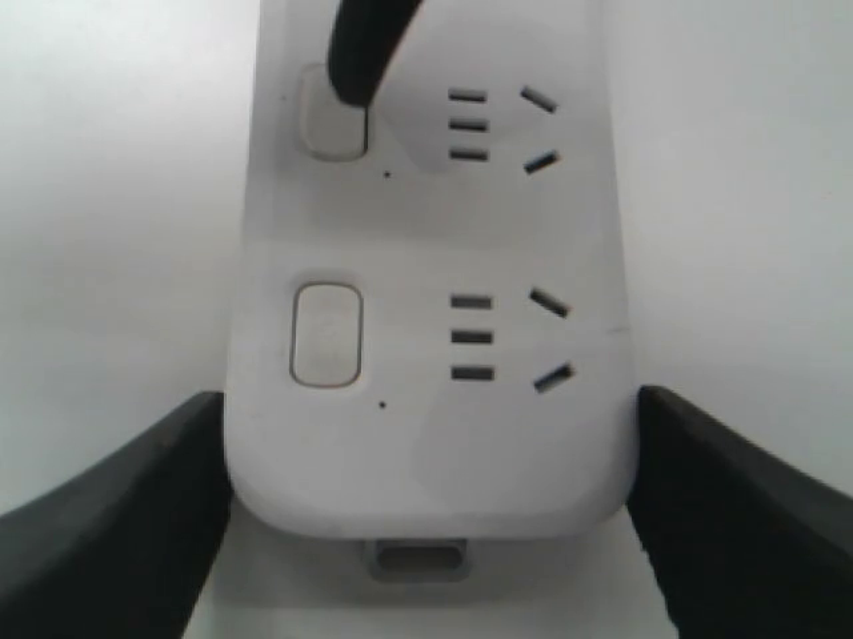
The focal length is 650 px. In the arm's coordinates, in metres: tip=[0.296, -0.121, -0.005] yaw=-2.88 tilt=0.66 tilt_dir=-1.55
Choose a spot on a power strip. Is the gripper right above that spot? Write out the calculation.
Power strip: at (427, 441)
Going straight down, the gripper lands at: (433, 464)
Gap right in the image ~ -0.004 m
Gap up in the image ~ 0.003 m
Image right, in the arm's axes = (cos(yaw), sin(yaw)) = (cos(-2.88), sin(-2.88)) = (-0.966, -0.259)
Image up, in the arm's axes = (-sin(yaw), cos(yaw)) = (0.259, -0.966)
Move = gap right * image right + gap up * image up = -0.004 * (-0.966, -0.259) + 0.003 * (0.259, -0.966) = (0.005, -0.002) m
Goal = tip + move = (0.296, -0.121) + (0.005, -0.002) = (0.301, -0.123) m
Distance to move = sqrt(0.005**2 + (-0.002)**2) = 0.005 m
Lined up (within 0.02 m)? 0.005 < 0.02, so yes
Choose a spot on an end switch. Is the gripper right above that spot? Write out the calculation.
End switch: at (327, 334)
Going straight down, the gripper lands at: (433, 464)
Gap right in the image ~ -0.021 m
Gap up in the image ~ 0.019 m
Image right, in the arm's axes = (cos(yaw), sin(yaw)) = (cos(-2.88), sin(-2.88)) = (-0.966, -0.259)
Image up, in the arm's axes = (-sin(yaw), cos(yaw)) = (0.259, -0.966)
Move = gap right * image right + gap up * image up = -0.021 * (-0.966, -0.259) + 0.019 * (0.259, -0.966) = (0.025, -0.013) m
Goal = tip + move = (0.296, -0.121) + (0.025, -0.013) = (0.321, -0.134) m
Distance to move = sqrt(0.025**2 + (-0.013)**2) = 0.028 m
Lined up (within 0.02 m)? 0.028 >= 0.02, so no
